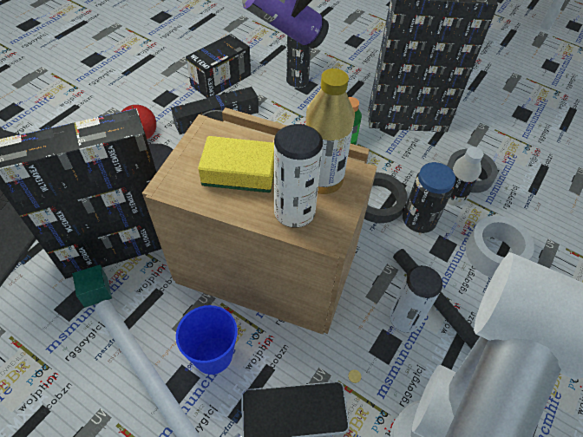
> Check if pixel (271, 217) is closer to camera than the cup seen at (207, 338). Yes or no?
yes
> The box seen at (219, 66) or the can seen at (415, 298): which one is farther away from the camera?
the box
> Does pixel (447, 109) fall at a range of less than 2000 mm from the camera? Yes or no?
yes
> What's the spatial distance between the can seen at (415, 298) and the cup seen at (207, 338)?
328 mm
